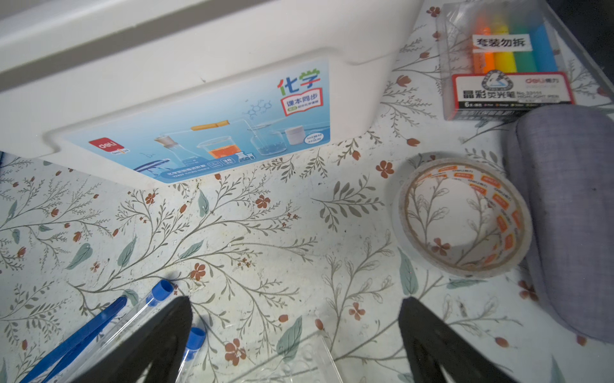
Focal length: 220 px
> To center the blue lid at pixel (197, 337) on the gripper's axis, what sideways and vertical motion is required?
8.2 cm to the left; 10.3 cm down
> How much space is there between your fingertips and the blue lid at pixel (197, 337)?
~14.1 cm
